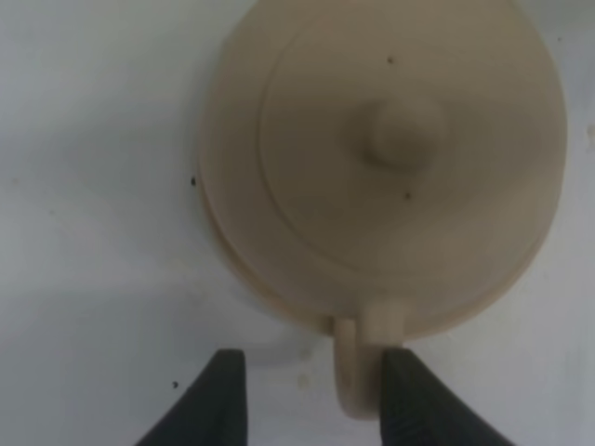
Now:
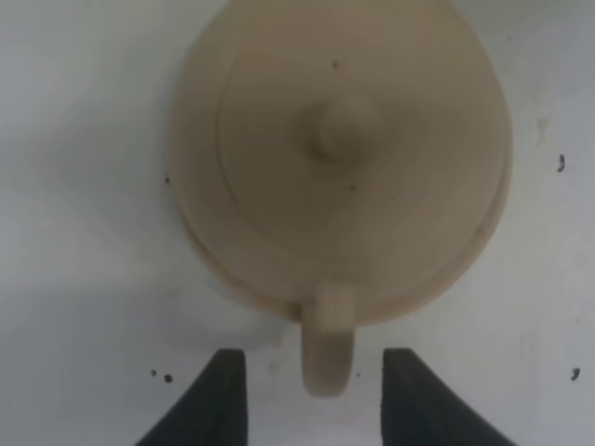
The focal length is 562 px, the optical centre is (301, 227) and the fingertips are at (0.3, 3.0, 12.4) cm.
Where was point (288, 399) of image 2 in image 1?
[316, 415]
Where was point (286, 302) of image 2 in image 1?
[321, 315]
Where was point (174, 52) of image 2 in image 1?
[200, 48]
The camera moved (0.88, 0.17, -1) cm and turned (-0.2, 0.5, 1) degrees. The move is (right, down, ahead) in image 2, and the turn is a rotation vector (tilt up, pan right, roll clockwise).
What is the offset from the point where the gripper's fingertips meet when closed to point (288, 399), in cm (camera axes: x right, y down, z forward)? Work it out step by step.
Match in image 1: (316, 415)
Lens distortion: small
Without the rotation = (316, 415) rotated by (0.2, -0.5, -1) degrees = (314, 413)
Shift in x = 314 - 288 = 26 px
Pixels from centre = 314 - 301 = 13 px
Depth = (focal length × move right - pixels from centre × move ahead) / shift = (562 × 0.88 - 13 × (-1)) / 26 = (494.56 - (-13)) / 26 = 507.56 / 26 = 19.5 cm
Right of the camera = (x - centre x) × depth / focal length = (288 - 301) × 19.5 / 562 = -0.5 cm
Down from the camera = (y - centre y) × depth / focal length = (399 - 227) × 19.5 / 562 = 6.0 cm
From the fingertips = (right, down, depth) - fingertips = (-0.5, 6.0, 19.5) - (0.3, 3.0, 12.4) = (-0.8, 3.0, 7.1) cm
Between the fingers? no
